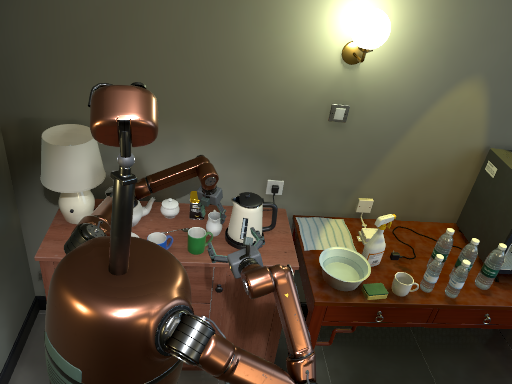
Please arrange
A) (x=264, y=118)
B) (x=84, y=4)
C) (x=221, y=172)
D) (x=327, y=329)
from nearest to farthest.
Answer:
(x=84, y=4)
(x=264, y=118)
(x=221, y=172)
(x=327, y=329)

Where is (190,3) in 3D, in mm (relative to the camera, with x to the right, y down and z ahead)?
(-257, -740, 1738)

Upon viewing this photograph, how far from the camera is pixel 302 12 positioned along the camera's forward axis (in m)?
1.790

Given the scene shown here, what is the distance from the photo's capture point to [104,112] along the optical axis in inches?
37.40

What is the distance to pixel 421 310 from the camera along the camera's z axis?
191.8 centimetres

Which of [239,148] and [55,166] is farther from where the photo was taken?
[239,148]

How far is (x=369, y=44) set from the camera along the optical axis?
1.681 metres

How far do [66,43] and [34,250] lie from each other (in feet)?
3.732

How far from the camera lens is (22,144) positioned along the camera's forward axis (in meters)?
2.004

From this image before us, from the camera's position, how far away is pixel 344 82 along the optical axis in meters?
1.966

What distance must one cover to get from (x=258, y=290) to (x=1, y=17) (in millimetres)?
1455

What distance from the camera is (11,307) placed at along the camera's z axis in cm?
218.4

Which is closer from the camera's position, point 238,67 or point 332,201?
point 238,67

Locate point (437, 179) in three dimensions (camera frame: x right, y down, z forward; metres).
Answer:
(0.941, -0.065, 2.295)

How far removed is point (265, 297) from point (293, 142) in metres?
0.740

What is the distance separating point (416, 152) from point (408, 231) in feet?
1.400

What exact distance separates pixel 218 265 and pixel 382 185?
3.177 ft

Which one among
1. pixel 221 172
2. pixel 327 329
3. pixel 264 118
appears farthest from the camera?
pixel 327 329

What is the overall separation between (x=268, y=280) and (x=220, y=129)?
996mm

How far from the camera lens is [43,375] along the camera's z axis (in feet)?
7.289

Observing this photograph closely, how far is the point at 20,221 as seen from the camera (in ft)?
7.317

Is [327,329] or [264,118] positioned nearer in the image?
[264,118]

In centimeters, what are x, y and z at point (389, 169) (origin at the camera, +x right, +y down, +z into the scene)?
(67.5, -11.4, 223.7)
